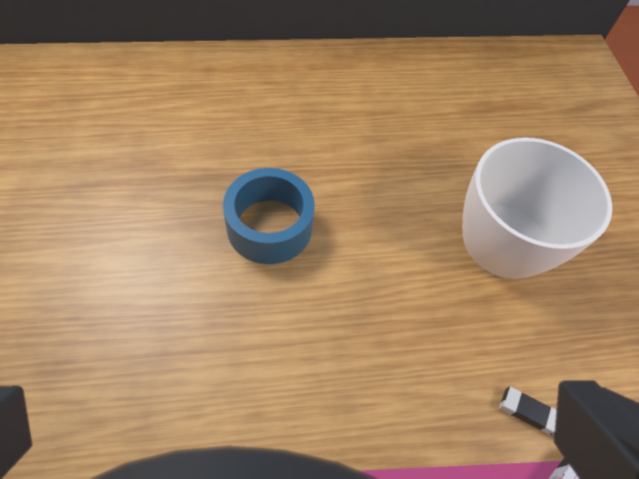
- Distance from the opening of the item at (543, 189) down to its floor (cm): 9.9
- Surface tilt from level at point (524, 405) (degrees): 0
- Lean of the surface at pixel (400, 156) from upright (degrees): 90
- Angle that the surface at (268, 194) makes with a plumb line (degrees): 0
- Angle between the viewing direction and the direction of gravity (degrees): 31
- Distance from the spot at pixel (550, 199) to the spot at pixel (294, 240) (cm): 30.9
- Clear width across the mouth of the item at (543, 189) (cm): 13.2
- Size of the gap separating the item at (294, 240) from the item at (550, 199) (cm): 16.6
